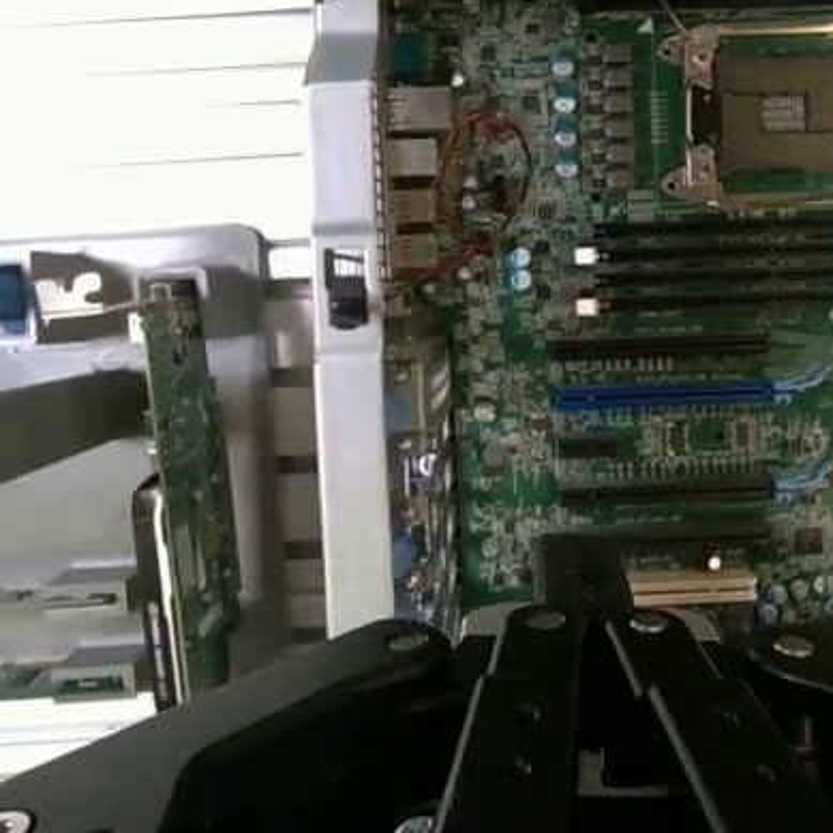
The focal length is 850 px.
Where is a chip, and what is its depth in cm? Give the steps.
Location: (786, 105)
Endpoints: (785, 55), (787, 173)
Size in pixels = sqrt((787 - 785)^2 + (173 - 55)^2) = 118 px
True size ≈ 5.0 cm
Depth = focal length * true size / size in pixels = 850 * 5.0 / 118 = 36.0 cm
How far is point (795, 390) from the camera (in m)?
0.363
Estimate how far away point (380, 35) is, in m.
0.226
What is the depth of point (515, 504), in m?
0.362
